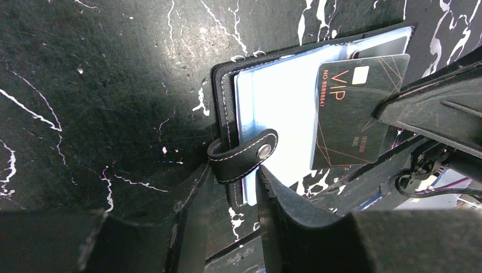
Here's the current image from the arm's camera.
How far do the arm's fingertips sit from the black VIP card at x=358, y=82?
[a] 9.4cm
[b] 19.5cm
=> [a] 9.4cm
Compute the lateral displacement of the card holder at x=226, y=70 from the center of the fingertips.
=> 0.3cm to the left.
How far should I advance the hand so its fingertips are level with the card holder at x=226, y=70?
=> 2.3cm.
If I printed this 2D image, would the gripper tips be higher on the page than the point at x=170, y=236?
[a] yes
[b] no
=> [a] yes
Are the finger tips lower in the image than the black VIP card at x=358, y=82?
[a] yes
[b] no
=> [a] yes
